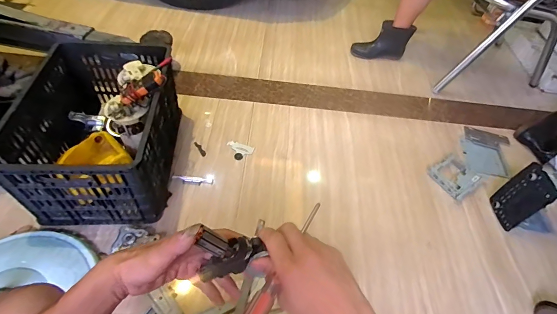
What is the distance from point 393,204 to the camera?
3.404 ft

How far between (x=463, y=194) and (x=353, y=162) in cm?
38.1

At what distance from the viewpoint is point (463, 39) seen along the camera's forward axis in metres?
1.89

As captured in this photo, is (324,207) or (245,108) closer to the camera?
(324,207)

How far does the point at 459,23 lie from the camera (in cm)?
187.5

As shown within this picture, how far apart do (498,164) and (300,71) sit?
2.799 ft

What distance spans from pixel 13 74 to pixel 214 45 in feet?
2.63

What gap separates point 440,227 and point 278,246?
84.3cm

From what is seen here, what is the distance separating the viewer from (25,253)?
2.651ft

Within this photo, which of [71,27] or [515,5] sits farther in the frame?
[71,27]

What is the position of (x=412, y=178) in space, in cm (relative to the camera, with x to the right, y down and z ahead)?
(46.1, 7.1, 110.7)

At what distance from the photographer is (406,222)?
1.01 meters

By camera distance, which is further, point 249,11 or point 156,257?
point 249,11

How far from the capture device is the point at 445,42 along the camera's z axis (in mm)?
1788

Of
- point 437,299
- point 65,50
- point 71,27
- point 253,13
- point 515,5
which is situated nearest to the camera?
point 437,299

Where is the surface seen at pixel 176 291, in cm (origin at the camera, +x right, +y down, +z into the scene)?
(-25.7, 33.6, 83.3)

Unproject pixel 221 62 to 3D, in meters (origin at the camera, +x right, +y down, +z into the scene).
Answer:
(-0.261, -0.431, 1.460)

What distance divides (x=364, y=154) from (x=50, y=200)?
933mm

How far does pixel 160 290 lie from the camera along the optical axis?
0.81 meters

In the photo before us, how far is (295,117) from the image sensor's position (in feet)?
4.09

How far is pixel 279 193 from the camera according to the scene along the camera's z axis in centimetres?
103.4

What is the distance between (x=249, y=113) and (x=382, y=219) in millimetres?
616

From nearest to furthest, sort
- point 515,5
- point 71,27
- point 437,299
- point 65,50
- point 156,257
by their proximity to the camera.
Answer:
point 156,257 → point 437,299 → point 65,50 → point 515,5 → point 71,27
